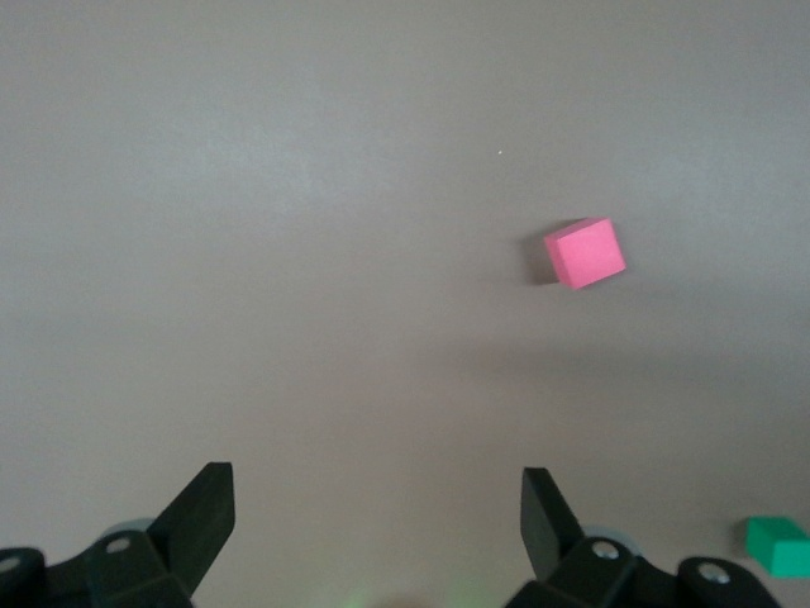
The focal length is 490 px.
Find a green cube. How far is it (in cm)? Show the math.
Pixel: (777, 544)
Opposite edges: (778, 517), (778, 576)
Size in the image = 576 - 517 = 59 px
Real size ≈ 7.2 cm
Distance = focal length · real size / size in the image = 490 · 7.2 / 59 = 59.8 cm
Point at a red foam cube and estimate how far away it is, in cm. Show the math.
Pixel: (584, 250)
Opposite edges: (575, 224), (595, 281)
Size in the image = √((595 - 575)² + (281 - 224)²) = 60 px
Real size ≈ 6.6 cm
Distance = focal length · real size / size in the image = 490 · 6.6 / 60 = 53.9 cm
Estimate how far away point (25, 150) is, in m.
0.59
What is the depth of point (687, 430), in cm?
62.2
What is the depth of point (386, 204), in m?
0.58
